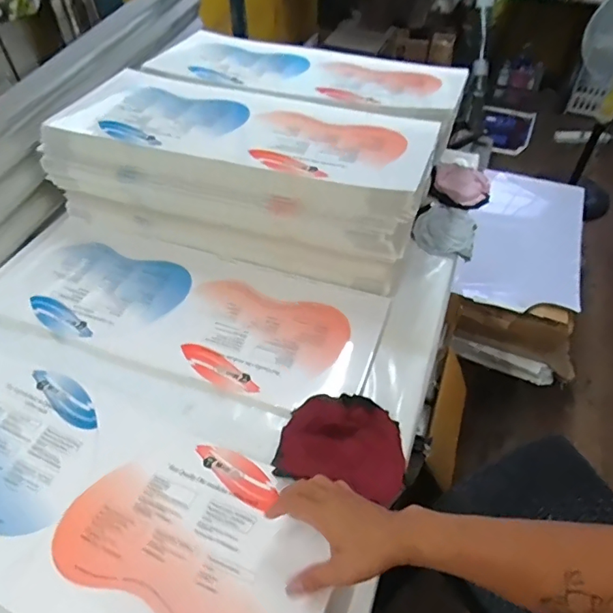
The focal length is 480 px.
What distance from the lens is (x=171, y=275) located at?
2.992ft

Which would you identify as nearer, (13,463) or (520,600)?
(520,600)

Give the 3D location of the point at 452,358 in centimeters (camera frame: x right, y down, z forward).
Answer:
(44.7, 15.8, 146.9)

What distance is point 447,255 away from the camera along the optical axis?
961 millimetres

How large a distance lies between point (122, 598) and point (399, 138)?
0.809 m

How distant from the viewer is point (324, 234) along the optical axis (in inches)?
32.78

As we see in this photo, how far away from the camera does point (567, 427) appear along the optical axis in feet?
4.984

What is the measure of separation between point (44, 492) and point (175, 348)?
0.270 m

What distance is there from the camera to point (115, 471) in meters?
0.656

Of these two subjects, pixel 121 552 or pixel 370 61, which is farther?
pixel 370 61

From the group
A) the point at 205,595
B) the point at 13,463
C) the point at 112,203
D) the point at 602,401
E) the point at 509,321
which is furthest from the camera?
the point at 602,401

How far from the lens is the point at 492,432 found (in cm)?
140.3

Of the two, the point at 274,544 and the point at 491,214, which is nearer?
the point at 274,544

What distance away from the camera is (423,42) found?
2.193m

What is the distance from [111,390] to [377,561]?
47.7 centimetres

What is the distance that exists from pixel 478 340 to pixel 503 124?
156.9 cm

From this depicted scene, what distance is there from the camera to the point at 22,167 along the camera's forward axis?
939 millimetres

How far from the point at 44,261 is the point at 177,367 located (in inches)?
15.91

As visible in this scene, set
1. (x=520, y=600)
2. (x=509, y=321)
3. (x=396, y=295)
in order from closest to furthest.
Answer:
1. (x=520, y=600)
2. (x=396, y=295)
3. (x=509, y=321)

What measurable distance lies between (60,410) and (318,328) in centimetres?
42.1

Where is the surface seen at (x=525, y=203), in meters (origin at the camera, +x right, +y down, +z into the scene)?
(0.907, -0.424, 1.986)

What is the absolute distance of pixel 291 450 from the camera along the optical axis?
0.654m

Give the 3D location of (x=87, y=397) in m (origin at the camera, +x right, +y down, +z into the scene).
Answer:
(-0.336, 0.140, 0.739)
